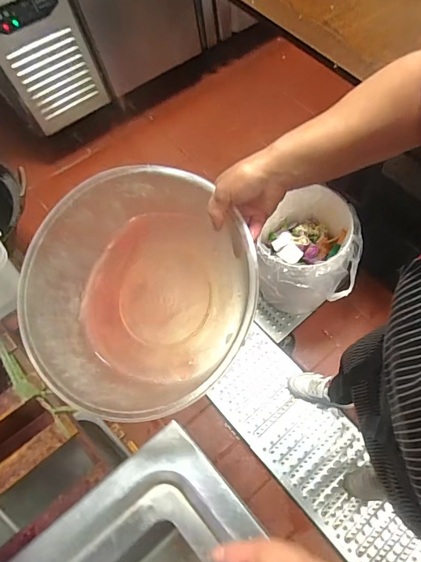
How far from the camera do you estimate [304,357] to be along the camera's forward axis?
48.32 inches

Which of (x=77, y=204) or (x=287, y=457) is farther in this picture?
(x=287, y=457)

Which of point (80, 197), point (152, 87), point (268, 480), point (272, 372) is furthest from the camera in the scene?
point (152, 87)

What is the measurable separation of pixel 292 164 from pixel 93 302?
326 millimetres

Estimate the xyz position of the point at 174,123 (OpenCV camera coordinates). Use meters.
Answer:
(-0.137, -0.717, 1.897)

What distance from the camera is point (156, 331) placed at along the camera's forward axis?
536 mm

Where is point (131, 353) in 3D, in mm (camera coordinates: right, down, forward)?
(-98, 101, 537)

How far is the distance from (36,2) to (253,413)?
142.8 cm

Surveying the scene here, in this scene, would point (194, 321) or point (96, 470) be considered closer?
point (194, 321)

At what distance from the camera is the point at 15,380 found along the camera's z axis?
0.740 m

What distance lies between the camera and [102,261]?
564 mm

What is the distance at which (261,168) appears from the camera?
406 mm

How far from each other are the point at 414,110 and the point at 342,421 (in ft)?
3.220

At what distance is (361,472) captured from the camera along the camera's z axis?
3.315 ft

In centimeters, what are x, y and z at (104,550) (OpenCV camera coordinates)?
(-11.1, 29.8, 42.7)

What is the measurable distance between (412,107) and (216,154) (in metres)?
1.728

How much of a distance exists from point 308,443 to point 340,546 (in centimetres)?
28.1

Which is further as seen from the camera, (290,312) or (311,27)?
(290,312)

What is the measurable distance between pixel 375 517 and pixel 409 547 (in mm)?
112

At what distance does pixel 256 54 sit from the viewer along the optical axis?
1840 mm

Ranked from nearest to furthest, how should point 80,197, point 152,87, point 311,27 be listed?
point 80,197 < point 311,27 < point 152,87

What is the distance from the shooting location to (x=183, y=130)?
192.6 cm

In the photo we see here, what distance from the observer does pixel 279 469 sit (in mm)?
1077
